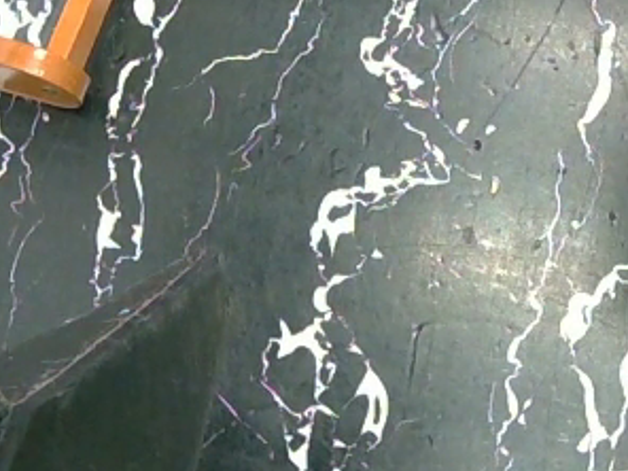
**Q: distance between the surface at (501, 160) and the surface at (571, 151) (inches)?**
1.2 inches.

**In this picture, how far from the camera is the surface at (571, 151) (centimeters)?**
33.8 centimeters.

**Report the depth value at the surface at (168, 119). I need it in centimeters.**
35.4 centimeters.

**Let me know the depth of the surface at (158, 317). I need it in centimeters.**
11.9 centimeters.

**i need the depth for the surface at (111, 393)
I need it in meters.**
0.104 meters.

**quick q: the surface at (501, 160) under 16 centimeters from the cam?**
Nope.

